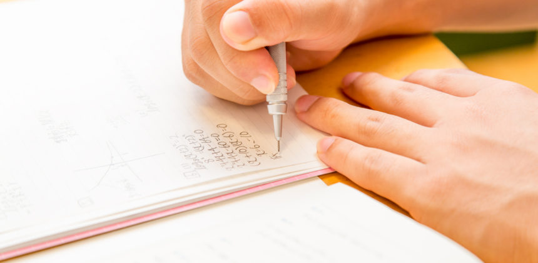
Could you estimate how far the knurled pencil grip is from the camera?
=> 295 mm
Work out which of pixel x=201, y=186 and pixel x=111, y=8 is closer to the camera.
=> pixel x=201, y=186
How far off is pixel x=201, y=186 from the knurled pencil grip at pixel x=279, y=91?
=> 59 mm
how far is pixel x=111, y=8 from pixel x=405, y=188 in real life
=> 222 mm
